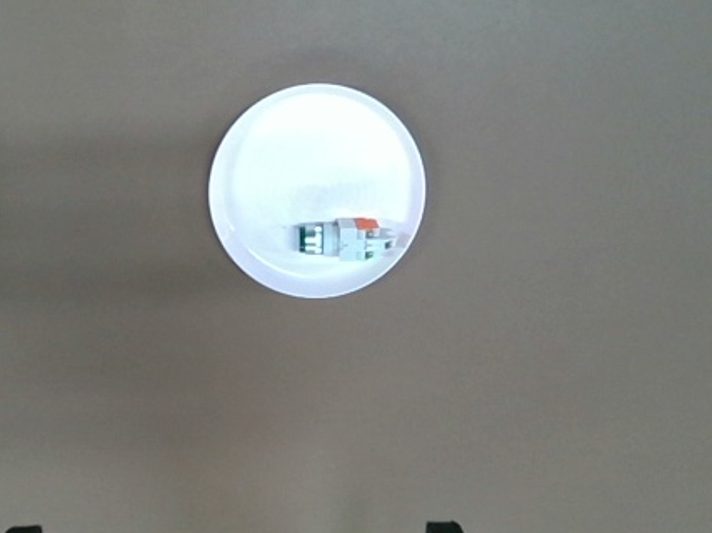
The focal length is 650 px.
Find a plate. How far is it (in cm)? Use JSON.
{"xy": [317, 149], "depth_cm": 55.0}
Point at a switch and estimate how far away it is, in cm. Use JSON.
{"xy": [345, 237], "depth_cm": 54.3}
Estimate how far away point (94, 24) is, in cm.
52.2
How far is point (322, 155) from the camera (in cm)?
55.3
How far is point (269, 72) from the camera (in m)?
0.533
